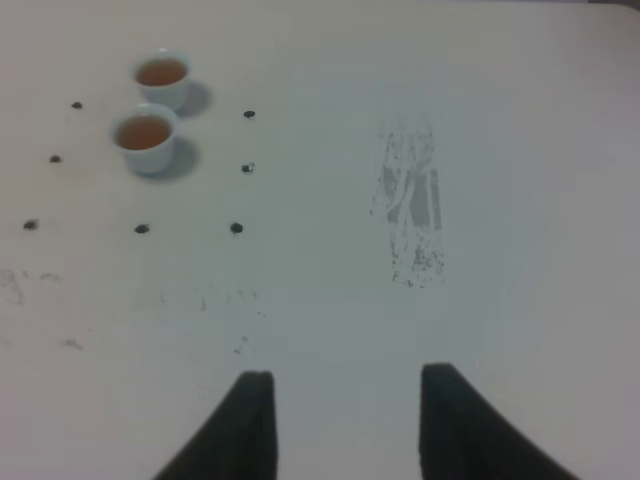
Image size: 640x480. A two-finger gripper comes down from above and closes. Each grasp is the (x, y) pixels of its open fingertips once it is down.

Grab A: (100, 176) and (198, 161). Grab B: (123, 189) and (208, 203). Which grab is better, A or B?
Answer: A

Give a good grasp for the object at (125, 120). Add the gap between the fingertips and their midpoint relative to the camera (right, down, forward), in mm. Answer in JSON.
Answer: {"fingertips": [[102, 164], [196, 141]], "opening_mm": 78, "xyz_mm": [-144, -74, 511]}

